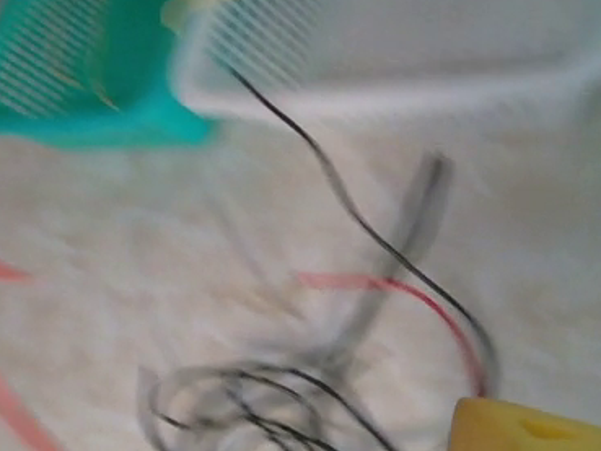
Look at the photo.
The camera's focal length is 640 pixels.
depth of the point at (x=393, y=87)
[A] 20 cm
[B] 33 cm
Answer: B
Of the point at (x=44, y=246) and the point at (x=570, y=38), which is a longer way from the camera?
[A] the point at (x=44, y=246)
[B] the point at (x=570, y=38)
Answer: A
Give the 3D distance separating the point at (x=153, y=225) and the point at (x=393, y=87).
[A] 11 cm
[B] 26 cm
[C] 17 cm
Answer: B
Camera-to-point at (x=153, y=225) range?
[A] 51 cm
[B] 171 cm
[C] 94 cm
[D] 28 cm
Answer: A
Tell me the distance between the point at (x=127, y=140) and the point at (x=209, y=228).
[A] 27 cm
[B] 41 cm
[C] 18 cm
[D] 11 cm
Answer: D
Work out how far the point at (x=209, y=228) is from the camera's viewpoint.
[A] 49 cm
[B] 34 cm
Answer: A
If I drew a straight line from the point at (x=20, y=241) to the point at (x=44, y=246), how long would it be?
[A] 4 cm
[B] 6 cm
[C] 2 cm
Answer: A
